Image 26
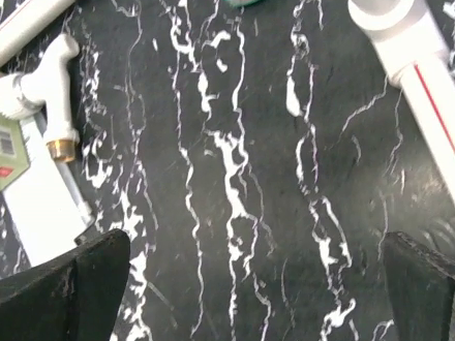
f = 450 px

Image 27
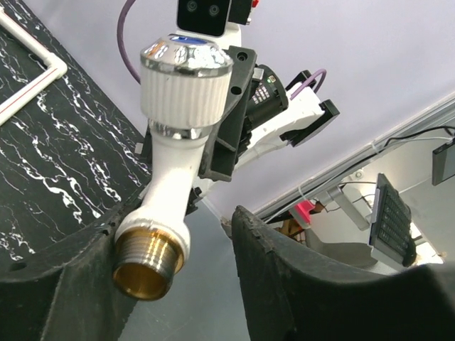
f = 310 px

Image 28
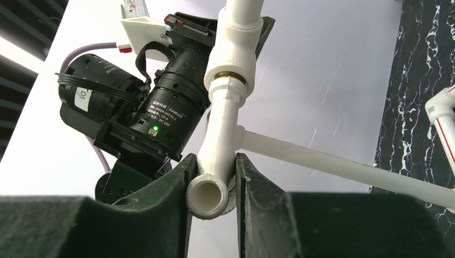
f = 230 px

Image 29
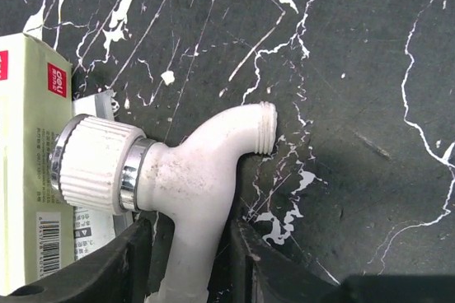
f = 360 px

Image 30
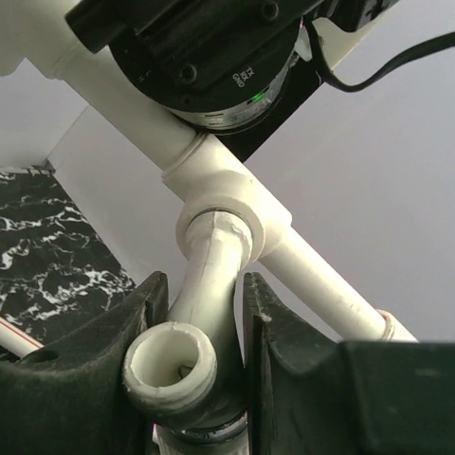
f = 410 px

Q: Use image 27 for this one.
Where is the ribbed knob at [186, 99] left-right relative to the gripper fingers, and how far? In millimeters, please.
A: 3 millimetres to the right
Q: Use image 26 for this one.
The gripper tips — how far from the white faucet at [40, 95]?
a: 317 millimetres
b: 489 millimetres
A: a: 317 millimetres
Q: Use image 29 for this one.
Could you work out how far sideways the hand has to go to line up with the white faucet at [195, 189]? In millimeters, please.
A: 3 millimetres to the right
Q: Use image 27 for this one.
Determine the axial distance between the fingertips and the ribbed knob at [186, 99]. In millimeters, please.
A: 16 millimetres
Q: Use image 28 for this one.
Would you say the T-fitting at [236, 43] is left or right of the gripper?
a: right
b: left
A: a: right
